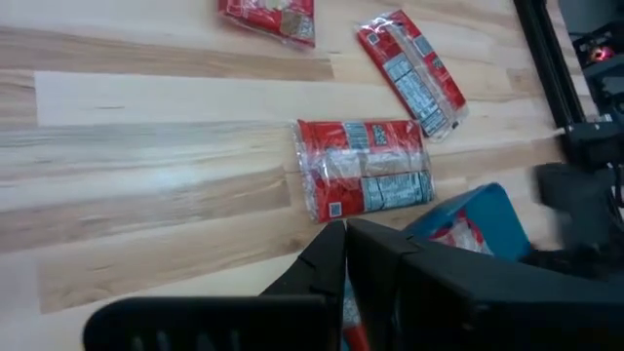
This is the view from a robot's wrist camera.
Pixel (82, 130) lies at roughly 21.3 cm from the camera.
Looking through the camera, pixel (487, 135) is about 46.9 cm away.
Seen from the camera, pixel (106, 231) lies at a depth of 20.5 cm.
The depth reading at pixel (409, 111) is 38.3 cm.
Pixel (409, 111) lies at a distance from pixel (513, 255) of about 20.1 cm.
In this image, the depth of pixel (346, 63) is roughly 35.4 cm.
